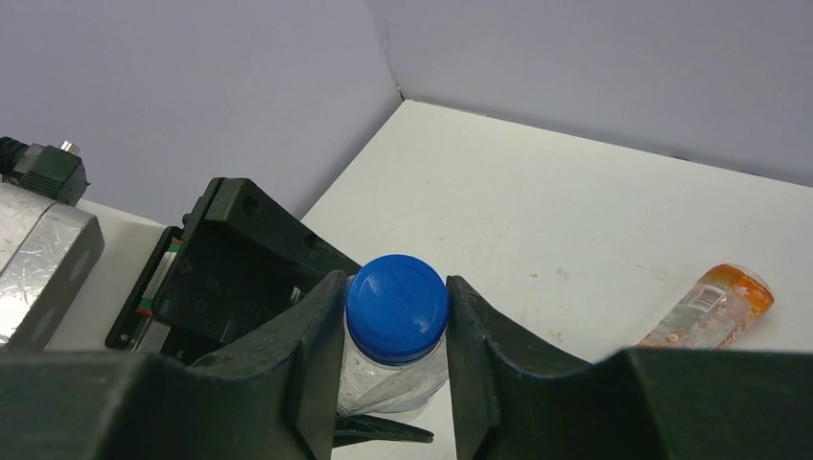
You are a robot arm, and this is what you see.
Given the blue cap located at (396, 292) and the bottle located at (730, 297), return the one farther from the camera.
the bottle
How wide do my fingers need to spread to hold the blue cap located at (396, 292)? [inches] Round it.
about 1 inch
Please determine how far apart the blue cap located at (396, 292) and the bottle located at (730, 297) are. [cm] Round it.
about 49 centimeters
